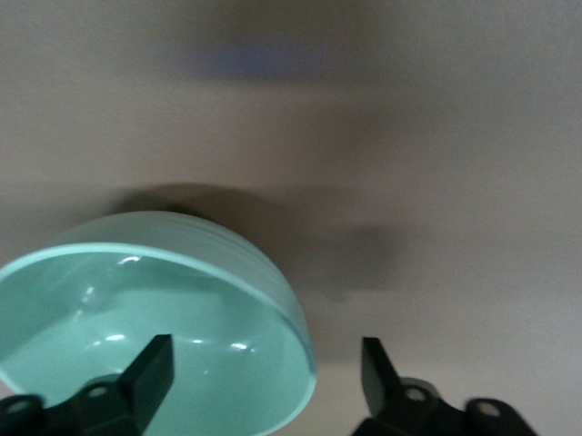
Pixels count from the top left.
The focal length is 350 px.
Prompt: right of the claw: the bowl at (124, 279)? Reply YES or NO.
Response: NO

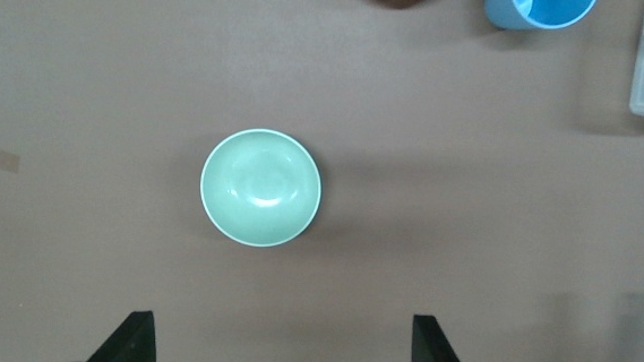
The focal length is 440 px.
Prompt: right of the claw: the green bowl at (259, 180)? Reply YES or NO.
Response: NO

